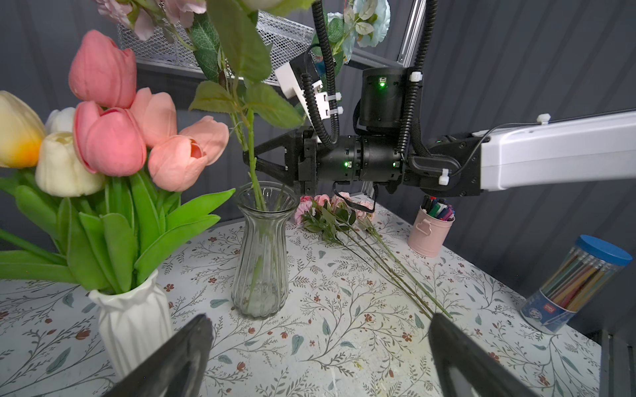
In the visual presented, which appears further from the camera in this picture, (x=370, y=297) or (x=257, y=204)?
(x=370, y=297)

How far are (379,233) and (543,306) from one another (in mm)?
381

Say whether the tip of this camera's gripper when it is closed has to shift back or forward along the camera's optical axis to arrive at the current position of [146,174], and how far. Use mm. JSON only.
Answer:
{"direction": "forward", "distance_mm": 81}

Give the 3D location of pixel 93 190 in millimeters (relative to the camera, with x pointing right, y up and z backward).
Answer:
(-165, 5, -162)

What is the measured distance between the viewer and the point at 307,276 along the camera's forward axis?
500 mm

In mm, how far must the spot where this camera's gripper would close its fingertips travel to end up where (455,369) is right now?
52

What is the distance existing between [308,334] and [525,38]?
2.664 ft

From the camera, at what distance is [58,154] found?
14.6 cm

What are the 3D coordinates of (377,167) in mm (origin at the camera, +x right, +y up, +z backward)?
(72, 34, -270)

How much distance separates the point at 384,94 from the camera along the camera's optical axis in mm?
239

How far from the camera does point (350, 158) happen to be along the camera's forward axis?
0.269 m

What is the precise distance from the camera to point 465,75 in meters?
0.657

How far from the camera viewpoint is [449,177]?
0.766 ft

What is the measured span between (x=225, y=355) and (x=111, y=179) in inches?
11.58

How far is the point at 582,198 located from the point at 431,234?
1.082ft

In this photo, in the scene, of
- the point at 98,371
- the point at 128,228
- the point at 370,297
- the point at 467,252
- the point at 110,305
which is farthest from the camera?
the point at 467,252

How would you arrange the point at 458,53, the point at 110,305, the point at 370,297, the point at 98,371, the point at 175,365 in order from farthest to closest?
the point at 458,53 > the point at 370,297 > the point at 98,371 > the point at 110,305 > the point at 175,365

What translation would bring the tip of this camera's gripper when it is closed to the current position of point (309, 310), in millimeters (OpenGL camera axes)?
(-16, -153, -333)

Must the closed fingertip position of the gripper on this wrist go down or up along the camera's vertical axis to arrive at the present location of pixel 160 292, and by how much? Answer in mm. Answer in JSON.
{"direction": "down", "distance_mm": 46}

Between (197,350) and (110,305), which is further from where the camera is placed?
(110,305)

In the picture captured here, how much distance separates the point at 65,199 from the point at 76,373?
288 millimetres

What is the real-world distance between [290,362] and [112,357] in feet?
0.731

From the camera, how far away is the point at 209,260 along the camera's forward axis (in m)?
0.491

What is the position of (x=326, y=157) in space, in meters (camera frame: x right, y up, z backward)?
(0.010, 0.046, -0.268)

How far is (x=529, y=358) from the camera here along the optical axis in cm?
42.3

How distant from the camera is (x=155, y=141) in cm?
17.1
